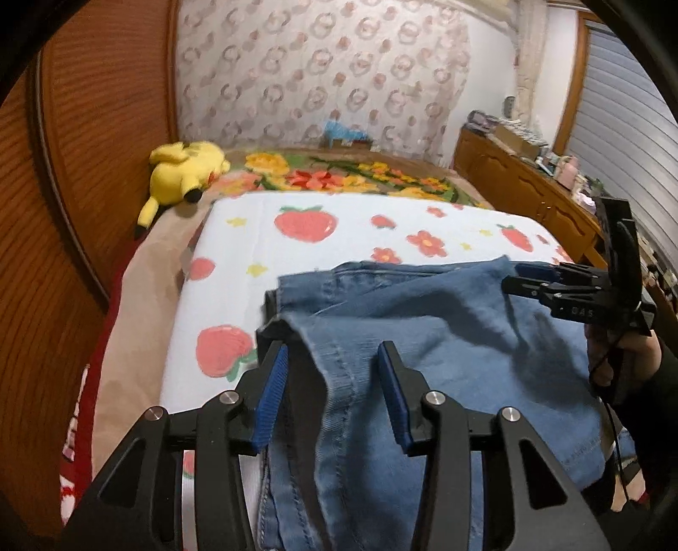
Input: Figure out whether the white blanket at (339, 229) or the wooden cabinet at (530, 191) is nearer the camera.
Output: The white blanket
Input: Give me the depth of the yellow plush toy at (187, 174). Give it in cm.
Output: 63.1 cm
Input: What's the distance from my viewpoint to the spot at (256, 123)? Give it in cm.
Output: 153.4 cm
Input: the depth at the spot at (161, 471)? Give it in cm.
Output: 4.6 cm
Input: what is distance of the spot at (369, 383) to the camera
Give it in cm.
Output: 11.4 cm
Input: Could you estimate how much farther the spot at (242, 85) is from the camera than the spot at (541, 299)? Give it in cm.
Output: 110.6 cm
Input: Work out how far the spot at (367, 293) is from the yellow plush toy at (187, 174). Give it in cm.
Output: 71.3 cm
